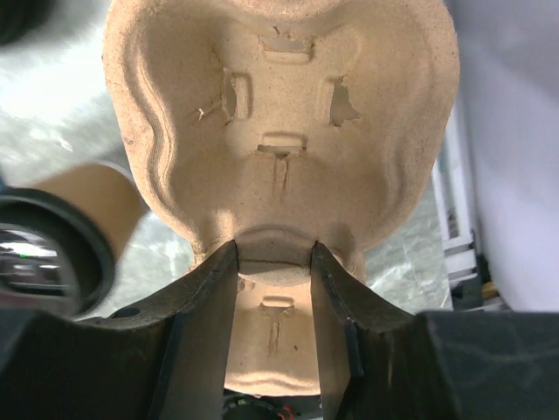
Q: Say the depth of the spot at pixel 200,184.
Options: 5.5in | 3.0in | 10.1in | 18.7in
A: 5.5in
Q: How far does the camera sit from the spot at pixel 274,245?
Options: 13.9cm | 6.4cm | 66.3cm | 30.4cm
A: 13.9cm
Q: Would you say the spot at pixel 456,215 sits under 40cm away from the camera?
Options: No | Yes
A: Yes
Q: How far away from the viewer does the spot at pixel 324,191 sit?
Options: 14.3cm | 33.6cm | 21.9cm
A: 14.3cm
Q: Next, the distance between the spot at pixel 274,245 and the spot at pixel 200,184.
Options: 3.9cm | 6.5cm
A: 3.9cm
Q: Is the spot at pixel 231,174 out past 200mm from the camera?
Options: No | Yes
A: No
